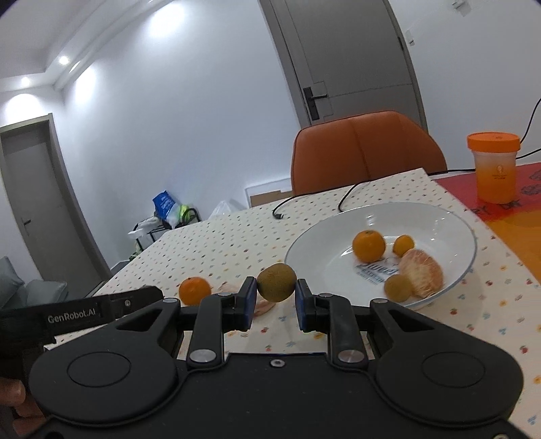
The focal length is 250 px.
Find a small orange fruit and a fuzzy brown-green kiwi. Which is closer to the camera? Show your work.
Small orange fruit: at (369, 242), depth ≈ 26.7 cm
Fuzzy brown-green kiwi: at (277, 281), depth ≈ 12.6 cm
Compare the depths: 12.6 < 26.7
Closer to the camera: fuzzy brown-green kiwi
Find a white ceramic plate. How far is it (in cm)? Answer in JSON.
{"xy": [322, 258], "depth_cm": 30.0}
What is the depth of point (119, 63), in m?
1.611
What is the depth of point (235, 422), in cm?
3.6
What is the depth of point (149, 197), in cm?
209.6
